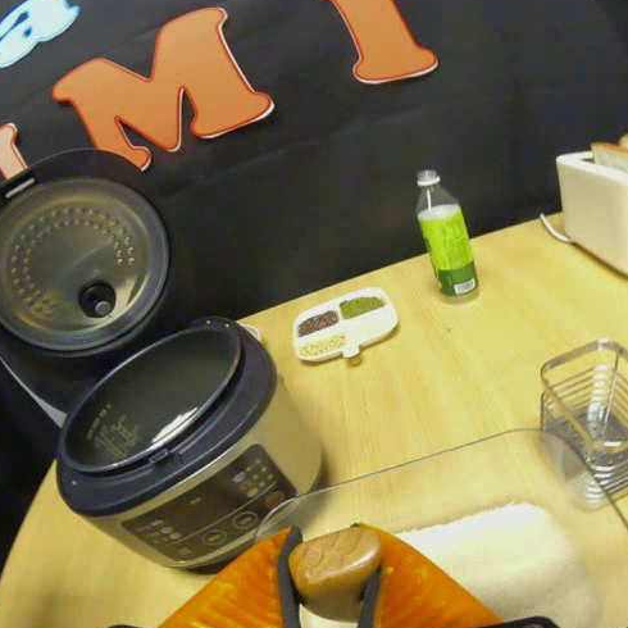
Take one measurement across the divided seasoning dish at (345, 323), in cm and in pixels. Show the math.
Real span ≈ 16.5 cm
Edges: (294, 349), (393, 308)
Apparent span = √((393 - 294)² + (349 - 308)²) = 107 px
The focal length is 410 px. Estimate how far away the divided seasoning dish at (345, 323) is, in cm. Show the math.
Depth = focal length · real span / apparent span = 410 · 16.5 / 107 = 63.2 cm
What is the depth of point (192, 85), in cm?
56.4
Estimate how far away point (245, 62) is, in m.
0.549
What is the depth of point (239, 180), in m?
0.685
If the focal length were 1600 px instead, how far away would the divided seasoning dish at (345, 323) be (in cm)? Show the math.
Depth = focal length · real span / apparent span = 1600 · 16.5 / 107 = 246.7 cm
